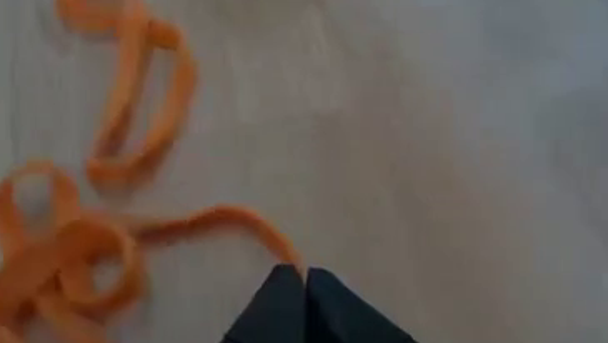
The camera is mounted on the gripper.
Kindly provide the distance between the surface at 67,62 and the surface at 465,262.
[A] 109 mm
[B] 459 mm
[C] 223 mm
A
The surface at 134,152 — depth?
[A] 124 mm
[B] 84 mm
A
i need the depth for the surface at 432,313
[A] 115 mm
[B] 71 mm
A
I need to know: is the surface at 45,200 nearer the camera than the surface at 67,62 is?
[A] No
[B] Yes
B
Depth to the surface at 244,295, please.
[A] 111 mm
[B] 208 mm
A
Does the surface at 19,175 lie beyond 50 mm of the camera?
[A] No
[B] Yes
B
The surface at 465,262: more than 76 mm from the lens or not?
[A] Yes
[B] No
A
